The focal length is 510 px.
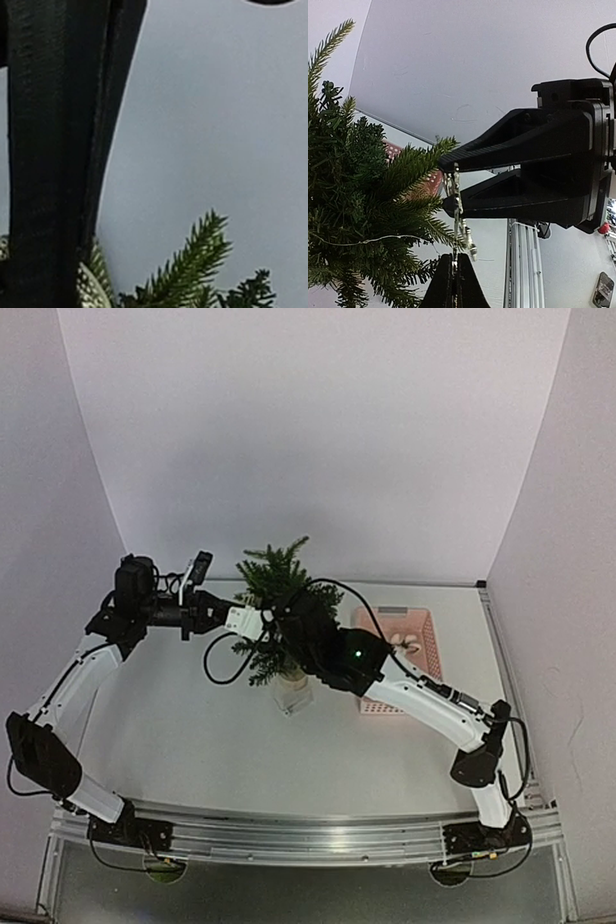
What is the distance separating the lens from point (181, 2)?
0.640 metres

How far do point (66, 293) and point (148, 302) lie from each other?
0.185m

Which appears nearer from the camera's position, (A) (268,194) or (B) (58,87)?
(B) (58,87)

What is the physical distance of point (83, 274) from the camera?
0.285 feet

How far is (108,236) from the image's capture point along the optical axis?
68.7 cm

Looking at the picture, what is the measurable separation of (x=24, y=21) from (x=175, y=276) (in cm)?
21.6

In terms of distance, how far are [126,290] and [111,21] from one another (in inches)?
23.94

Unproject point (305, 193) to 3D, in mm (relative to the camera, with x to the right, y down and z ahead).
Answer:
(165, 42, 538)

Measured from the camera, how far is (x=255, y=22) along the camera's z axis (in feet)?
1.904

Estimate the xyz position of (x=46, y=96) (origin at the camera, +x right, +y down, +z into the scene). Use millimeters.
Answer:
(-16, -9, 75)

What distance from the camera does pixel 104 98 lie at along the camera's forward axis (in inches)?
3.80

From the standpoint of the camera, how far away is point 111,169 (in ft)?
2.263

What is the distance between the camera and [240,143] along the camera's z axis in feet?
1.920

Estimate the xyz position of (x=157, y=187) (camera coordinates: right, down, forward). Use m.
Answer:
(0.005, 0.042, 0.646)

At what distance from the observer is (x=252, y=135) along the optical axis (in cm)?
57.7

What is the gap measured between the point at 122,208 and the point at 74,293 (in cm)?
59.5

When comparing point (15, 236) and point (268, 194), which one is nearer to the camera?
point (15, 236)

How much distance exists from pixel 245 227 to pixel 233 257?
0.125ft

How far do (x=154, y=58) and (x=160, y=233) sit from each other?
226 millimetres

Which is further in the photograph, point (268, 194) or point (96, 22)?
point (268, 194)

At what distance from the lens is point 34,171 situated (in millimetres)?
78
